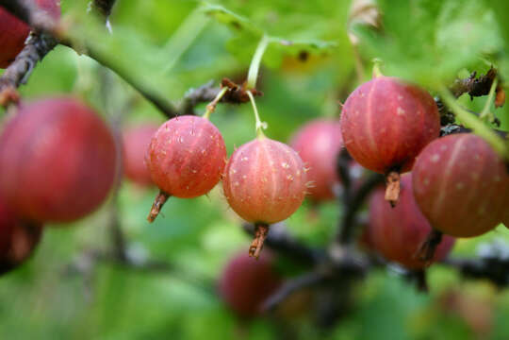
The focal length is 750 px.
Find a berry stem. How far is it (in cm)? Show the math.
Location: (256, 62)
Opposite edges: (248, 89), (266, 34)
Span in the image = sqrt((266 - 248)**2 + (89 - 34)**2) = 58 px
Physical span ~ 1.0 cm
Distance = focal length * physical span / span in the image = 750 * 1.0 / 58 = 12.9 cm
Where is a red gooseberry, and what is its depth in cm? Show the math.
Location: (388, 127)
Opposite edges: (385, 198), (393, 77)
Span in the image = sqrt((393 - 385)**2 + (198 - 77)**2) = 121 px
Physical span ~ 1.9 cm
Distance = focal length * physical span / span in the image = 750 * 1.9 / 121 = 11.8 cm
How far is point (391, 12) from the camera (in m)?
0.108
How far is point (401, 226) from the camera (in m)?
0.148
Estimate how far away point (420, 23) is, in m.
0.109
